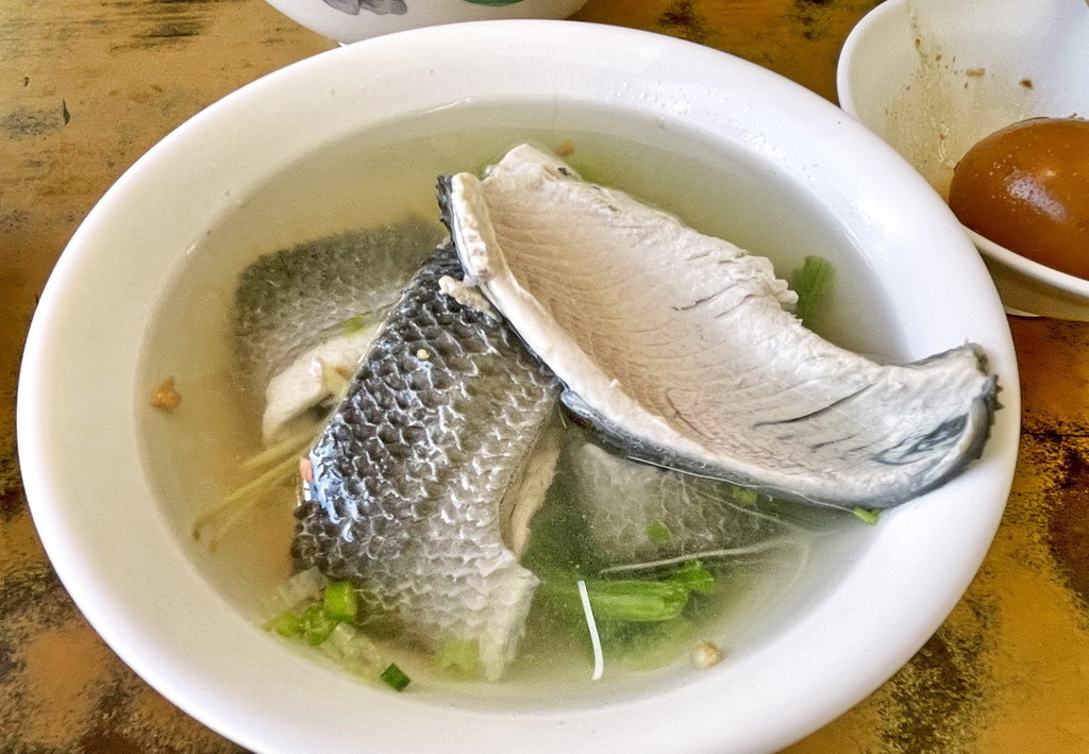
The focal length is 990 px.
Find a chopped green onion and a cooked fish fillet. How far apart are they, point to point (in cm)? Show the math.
Chopped green onion: pixel (637, 600), depth ≈ 19.4 cm
Cooked fish fillet: pixel (702, 346), depth ≈ 21.2 cm
Gap in the image plane ≈ 5.3 cm
Depth gap = 21.2 − 19.4 = 1.8 cm
Total distance = √(gap in the image plane² + depth gap²) = √(5.3² + 1.8²) = 5.6 cm
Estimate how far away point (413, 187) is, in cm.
24.1
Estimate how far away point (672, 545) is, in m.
0.201
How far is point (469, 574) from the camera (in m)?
0.188
